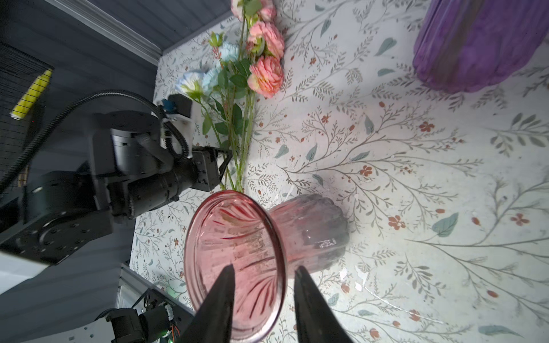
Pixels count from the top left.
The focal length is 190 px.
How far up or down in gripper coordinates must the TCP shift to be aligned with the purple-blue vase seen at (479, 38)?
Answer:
up 10.7 cm
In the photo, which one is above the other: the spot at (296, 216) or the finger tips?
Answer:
the spot at (296, 216)
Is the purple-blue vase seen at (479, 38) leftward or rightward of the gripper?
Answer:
right
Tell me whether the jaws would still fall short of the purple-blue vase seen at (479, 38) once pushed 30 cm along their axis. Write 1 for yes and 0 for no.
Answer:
0
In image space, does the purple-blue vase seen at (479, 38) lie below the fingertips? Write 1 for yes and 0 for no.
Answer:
0
